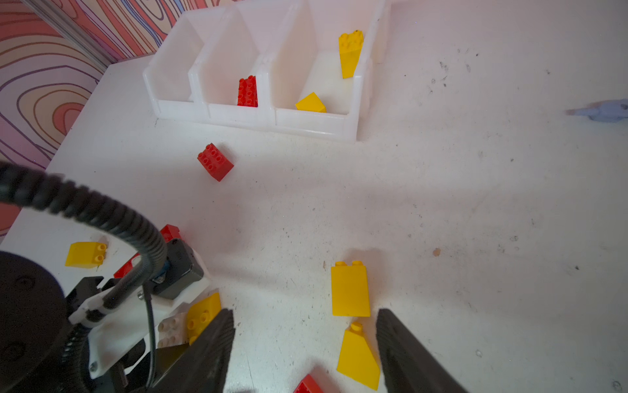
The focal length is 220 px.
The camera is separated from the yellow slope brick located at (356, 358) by 181 mm.
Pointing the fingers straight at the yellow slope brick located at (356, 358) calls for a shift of 43 mm to the right and 104 mm down.
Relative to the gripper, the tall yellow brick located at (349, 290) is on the right.
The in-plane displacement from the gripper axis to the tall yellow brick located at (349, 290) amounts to 41 mm to the right and 70 mm down.
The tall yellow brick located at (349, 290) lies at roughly 197 mm from the camera.
